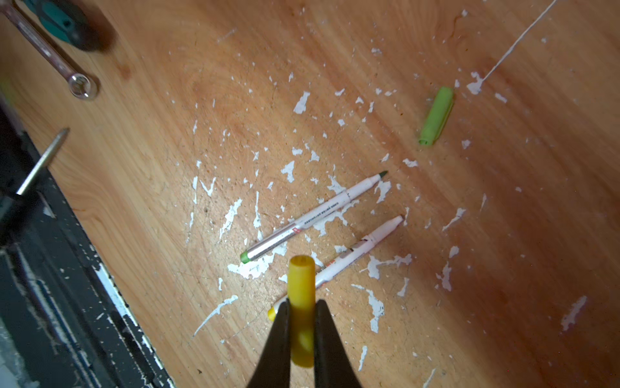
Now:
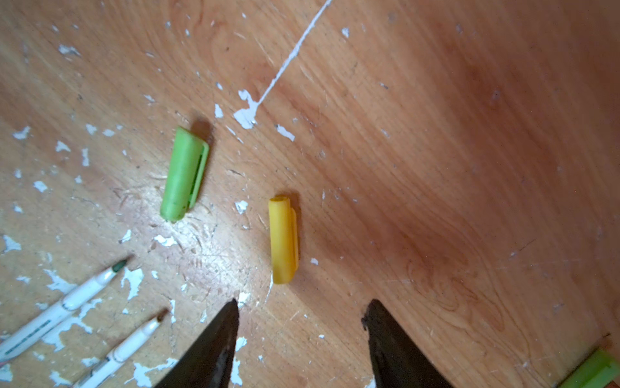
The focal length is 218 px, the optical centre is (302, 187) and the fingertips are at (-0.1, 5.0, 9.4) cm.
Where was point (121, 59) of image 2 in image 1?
[404, 55]
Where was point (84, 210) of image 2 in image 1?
[362, 139]
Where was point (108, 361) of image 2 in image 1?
[366, 241]
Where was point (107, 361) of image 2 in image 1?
[365, 241]
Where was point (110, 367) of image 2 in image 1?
[366, 246]
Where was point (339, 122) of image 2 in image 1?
[539, 92]
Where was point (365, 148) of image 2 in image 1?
[558, 108]
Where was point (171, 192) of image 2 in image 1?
[432, 124]
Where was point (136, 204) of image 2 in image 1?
[395, 137]
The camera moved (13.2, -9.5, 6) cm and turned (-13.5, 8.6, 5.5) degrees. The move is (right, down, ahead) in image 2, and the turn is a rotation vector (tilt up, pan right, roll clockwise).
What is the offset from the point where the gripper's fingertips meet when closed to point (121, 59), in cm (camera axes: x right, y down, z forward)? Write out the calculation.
In image 1: (404, 55)
Lens distortion: small
With the camera's turn undone = (404, 55) rotated by (13.5, -8.6, -5.5) degrees = (365, -27)
Shift in x = 365 - 121 = 244 px
Pixels from centre = 365 - 302 = 63 px
Depth = (focal length · move right - pixels from centre · move ahead) / shift = (218 · 13.2 - 63 · 6) / 244 = (2877.6 - 378) / 244 = 2499.6 / 244 = 10.2 cm
Right of the camera ≈ -8.5 cm
Down from the camera ≈ -5.7 cm
Offset = (right, down, depth) - fingertips = (-8.5, -5.7, 10.2) - (-0.1, 5.0, 9.4) = (-8.4, -10.7, 0.8) cm
Between the fingers? no
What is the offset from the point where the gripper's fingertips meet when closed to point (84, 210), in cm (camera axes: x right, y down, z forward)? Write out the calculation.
In image 1: (362, 139)
Lens distortion: small
With the camera's turn undone = (362, 139) rotated by (13.5, -8.6, -5.5) degrees = (324, 79)
Shift in x = 324 - 84 = 240 px
Pixels from centre = 324 - 302 = 22 px
Depth = (focal length · move right - pixels from centre · move ahead) / shift = (218 · 13.2 - 22 · 6) / 240 = (2877.6 - 132) / 240 = 2745.6 / 240 = 11.4 cm
Right of the camera = (x - centre x) · depth / focal length = (84 - 302) · 11.4 / 218 = -11.4 cm
Down from the camera = (y - centre y) · depth / focal length = (210 - 187) · 11.4 / 218 = 1.2 cm
Offset = (right, down, depth) - fingertips = (-11.4, 1.2, 11.4) - (-0.1, 5.0, 9.4) = (-11.3, -3.8, 2.0) cm
Between the fingers? no
